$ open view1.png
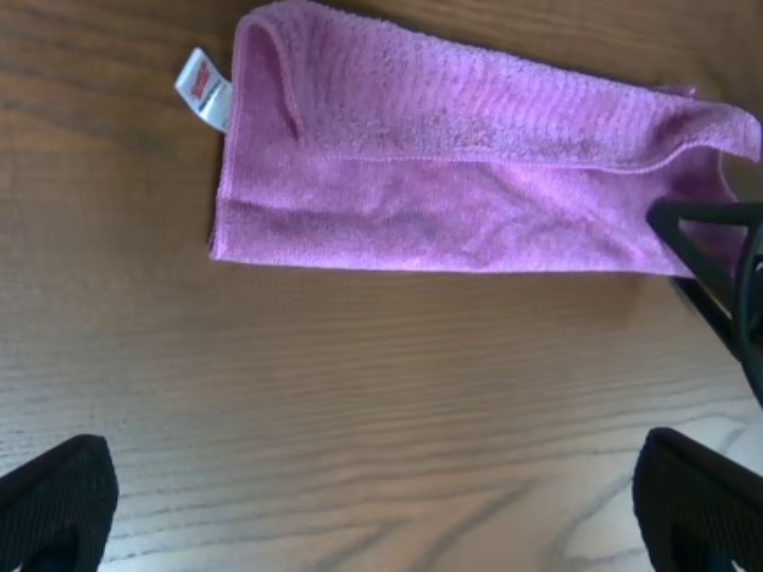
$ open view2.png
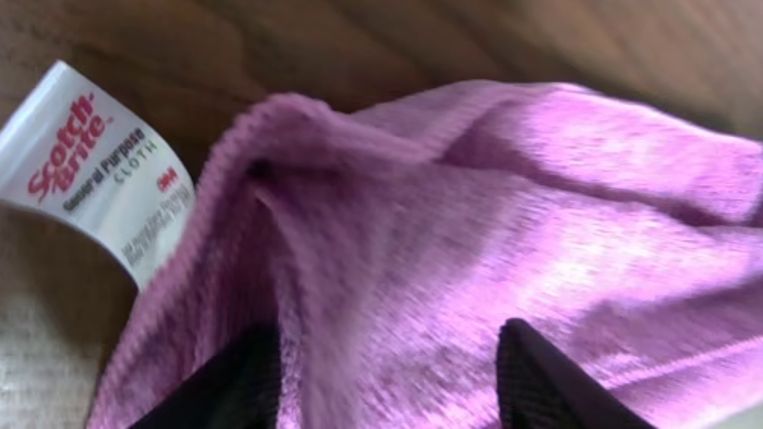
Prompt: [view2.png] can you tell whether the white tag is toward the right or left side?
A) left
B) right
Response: A) left

